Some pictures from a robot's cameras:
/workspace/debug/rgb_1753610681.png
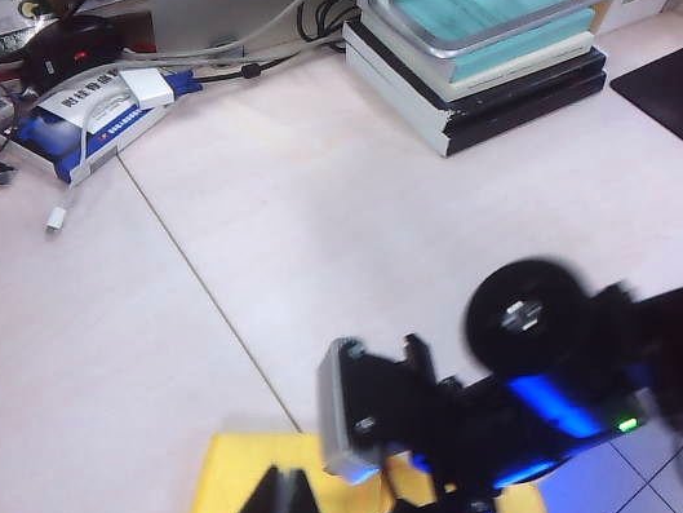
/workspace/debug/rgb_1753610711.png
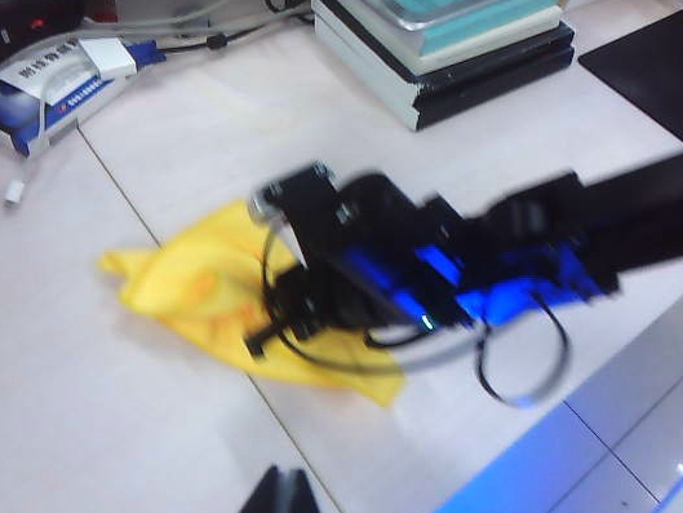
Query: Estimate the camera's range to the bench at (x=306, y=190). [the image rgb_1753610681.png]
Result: 63.1 centimeters
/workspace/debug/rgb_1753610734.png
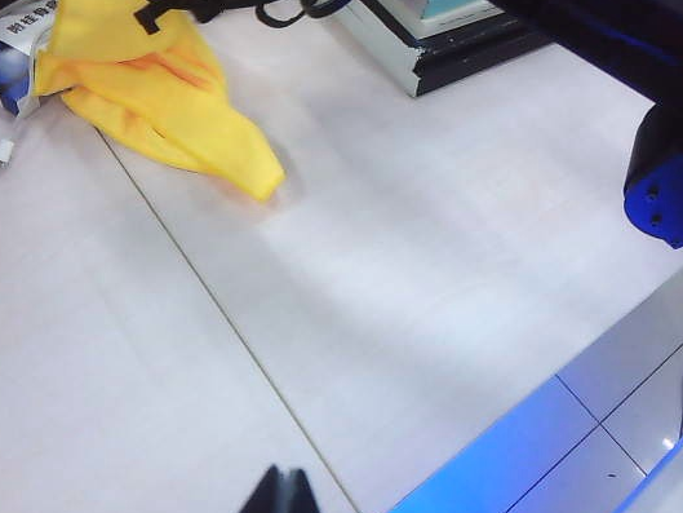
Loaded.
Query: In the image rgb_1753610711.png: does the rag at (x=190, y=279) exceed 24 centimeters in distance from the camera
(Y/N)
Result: Y
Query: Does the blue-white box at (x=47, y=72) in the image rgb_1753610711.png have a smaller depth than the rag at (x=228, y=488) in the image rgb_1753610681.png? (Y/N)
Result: N
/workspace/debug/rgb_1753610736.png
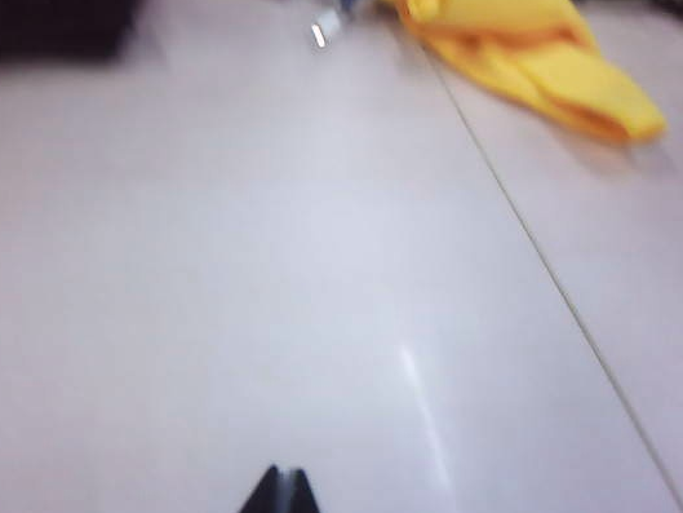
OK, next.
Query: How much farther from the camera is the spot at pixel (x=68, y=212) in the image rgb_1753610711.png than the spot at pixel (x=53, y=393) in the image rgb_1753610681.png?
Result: 8.1 centimeters
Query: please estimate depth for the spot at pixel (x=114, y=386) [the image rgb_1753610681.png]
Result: 47.5 centimeters
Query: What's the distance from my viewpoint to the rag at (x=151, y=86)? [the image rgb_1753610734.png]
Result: 55.6 centimeters
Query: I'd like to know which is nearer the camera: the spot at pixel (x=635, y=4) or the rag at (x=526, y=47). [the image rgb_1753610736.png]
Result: the rag at (x=526, y=47)
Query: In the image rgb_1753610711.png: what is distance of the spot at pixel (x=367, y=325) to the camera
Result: 41.6 centimeters
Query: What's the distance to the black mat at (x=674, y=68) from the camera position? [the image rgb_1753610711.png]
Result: 84.7 centimeters
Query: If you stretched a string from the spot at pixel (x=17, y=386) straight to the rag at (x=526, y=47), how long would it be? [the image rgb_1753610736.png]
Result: 40.7 centimeters
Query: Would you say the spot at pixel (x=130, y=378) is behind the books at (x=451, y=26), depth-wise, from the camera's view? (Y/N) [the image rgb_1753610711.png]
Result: N
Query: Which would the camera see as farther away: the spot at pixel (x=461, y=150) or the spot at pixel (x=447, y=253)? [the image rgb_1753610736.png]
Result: the spot at pixel (x=461, y=150)
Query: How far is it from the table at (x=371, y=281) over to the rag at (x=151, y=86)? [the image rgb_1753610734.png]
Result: 27.9 centimeters
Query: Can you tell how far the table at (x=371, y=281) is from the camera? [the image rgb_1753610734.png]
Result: 52.9 centimeters
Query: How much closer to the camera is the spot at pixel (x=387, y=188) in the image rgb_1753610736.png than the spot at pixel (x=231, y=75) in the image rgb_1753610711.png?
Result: 35.5 centimeters
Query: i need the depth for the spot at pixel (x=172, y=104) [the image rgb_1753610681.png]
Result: 66.1 centimeters
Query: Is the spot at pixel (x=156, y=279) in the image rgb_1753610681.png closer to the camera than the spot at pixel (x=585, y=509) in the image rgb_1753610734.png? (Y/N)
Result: Y
